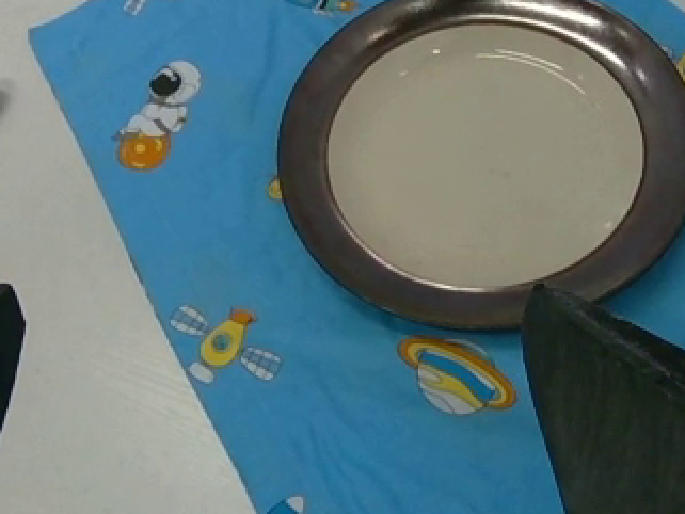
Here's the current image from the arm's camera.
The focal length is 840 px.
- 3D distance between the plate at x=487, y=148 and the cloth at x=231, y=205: 15.1 cm
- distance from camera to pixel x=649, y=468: 10.3 cm
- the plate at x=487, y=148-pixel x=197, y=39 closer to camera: The plate at x=487, y=148
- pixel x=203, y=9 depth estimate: 56.5 cm
